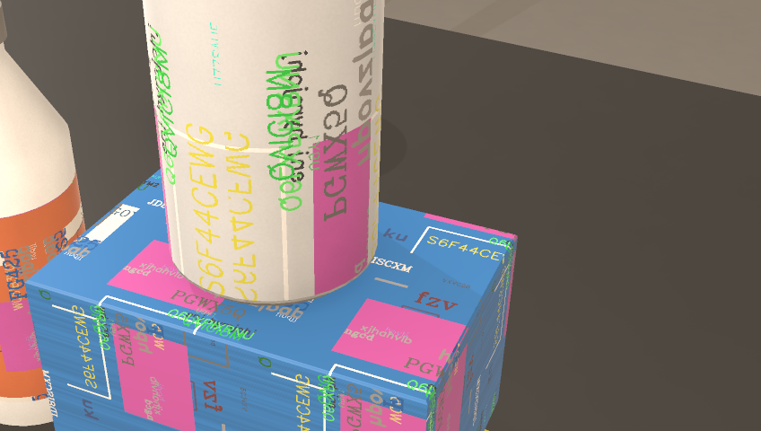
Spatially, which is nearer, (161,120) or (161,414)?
(161,120)

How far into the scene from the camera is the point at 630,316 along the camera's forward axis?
550 millimetres

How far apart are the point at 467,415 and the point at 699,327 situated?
0.848 ft

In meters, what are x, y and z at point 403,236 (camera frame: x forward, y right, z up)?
(0.335, 0.008, -0.007)

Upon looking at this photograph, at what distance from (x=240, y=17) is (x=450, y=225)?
12.1 centimetres

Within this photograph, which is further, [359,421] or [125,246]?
[125,246]

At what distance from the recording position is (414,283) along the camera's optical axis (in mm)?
314

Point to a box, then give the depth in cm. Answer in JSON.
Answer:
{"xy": [278, 358], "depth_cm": 28.4}

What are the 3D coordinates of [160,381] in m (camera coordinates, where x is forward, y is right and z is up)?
(0.309, -0.067, -0.051)

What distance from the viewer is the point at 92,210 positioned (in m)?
0.62

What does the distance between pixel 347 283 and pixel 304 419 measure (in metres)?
0.04

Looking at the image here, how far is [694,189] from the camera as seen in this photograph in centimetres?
66.4

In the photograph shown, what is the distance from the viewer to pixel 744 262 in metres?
0.59

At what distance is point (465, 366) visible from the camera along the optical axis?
30.6 centimetres

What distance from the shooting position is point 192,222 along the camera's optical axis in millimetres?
290

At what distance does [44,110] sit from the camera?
41.7 centimetres

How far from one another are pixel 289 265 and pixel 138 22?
0.64 metres

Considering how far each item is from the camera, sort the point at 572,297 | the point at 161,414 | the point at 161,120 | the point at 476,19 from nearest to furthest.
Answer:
1. the point at 161,120
2. the point at 161,414
3. the point at 572,297
4. the point at 476,19
